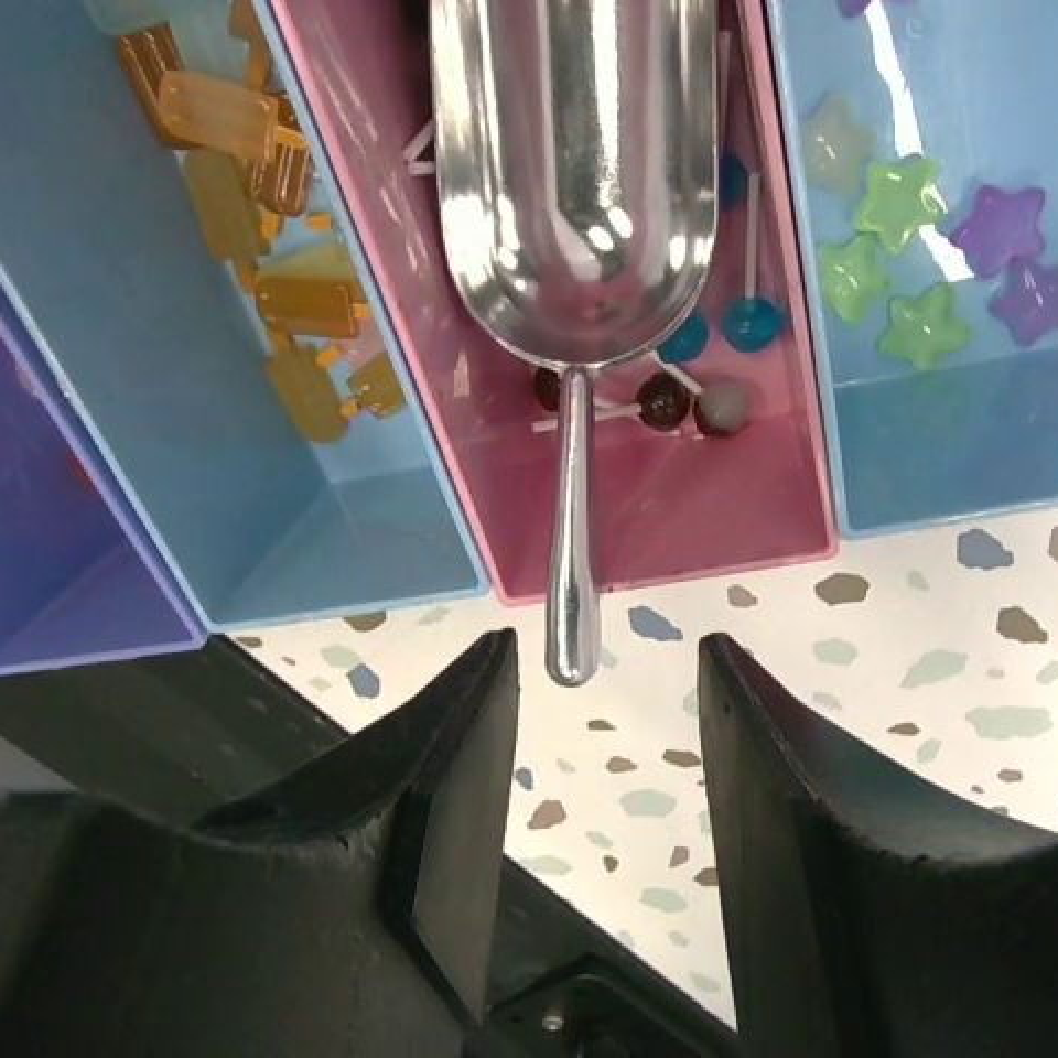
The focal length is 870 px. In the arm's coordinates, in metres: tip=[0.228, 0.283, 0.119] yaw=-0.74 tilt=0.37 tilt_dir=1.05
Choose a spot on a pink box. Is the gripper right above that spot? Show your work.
Pink box: at (691, 505)
Where the gripper would land: (639, 429)
Offset right in the picture ~ 0.014 m
Offset up in the picture ~ -0.005 m
Picture right, in the arm's axes = (cos(yaw), sin(yaw)) = (cos(-0.74), sin(-0.74)) = (0.738, -0.674)
Picture up, in the arm's axes = (-sin(yaw), cos(yaw)) = (0.674, 0.738)
Move = offset right * picture right + offset up * picture up = 0.014 * (0.738, -0.674) + (-0.005) * (0.674, 0.738) = (0.007, -0.013) m
New position = tip + move = (0.228, 0.283) + (0.007, -0.013) = (0.235, 0.270) m
Distance to move = sqrt(0.007**2 + (-0.013)**2) = 0.015 m
Lined up (within 0.02 m)? 0.015 < 0.02, so yes
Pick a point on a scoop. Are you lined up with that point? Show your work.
Scoop: at (574, 104)
Where the gripper would land: (639, 429)
Offset right in the picture ~ -0.010 m
Offset up in the picture ~ 0.081 m
Picture right, in the arm's axes = (cos(yaw), sin(yaw)) = (cos(-0.74), sin(-0.74)) = (0.738, -0.674)
Picture up, in the arm's axes = (-sin(yaw), cos(yaw)) = (0.674, 0.738)
Move = offset right * picture right + offset up * picture up = -0.010 * (0.738, -0.674) + 0.081 * (0.674, 0.738) = (0.047, 0.067) m
New position = tip + move = (0.228, 0.283) + (0.047, 0.067) = (0.275, 0.350) m
Distance to move = sqrt(0.047**2 + 0.067**2) = 0.082 m
Lined up (within 0.02 m)? 0.082 >= 0.02, so no
